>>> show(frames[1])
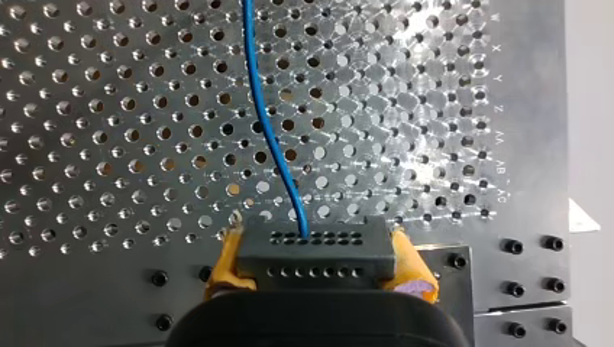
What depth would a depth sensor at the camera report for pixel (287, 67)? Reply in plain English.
The camera's distance to pixel (287, 67) comes out to 28.8 cm.

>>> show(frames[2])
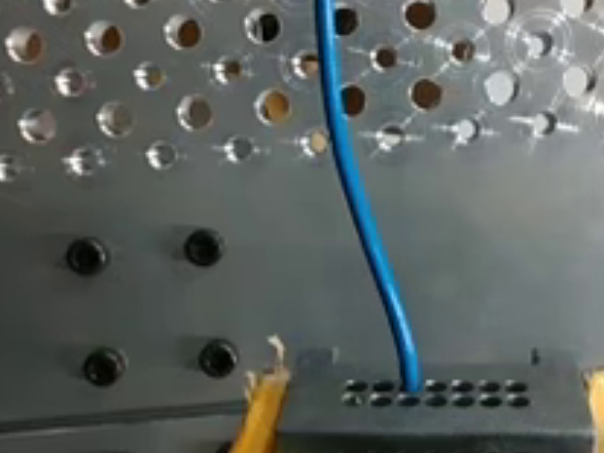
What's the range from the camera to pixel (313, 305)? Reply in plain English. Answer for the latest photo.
Relative to the camera, pixel (313, 305) sits at a depth of 23.9 cm.

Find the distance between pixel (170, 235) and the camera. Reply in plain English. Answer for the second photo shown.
Pixel (170, 235) has a depth from the camera of 24.1 cm.

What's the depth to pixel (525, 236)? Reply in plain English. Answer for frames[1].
The z-distance from the camera to pixel (525, 236) is 30.6 cm.

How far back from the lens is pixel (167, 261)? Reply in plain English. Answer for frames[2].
Pixel (167, 261) sits 24.2 cm from the camera.

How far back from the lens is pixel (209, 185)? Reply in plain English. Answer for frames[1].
The distance from the camera to pixel (209, 185) is 28.8 cm.

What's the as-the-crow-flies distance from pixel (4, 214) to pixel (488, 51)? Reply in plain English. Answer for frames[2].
The distance separating pixel (4, 214) and pixel (488, 51) is roughly 13.3 cm.

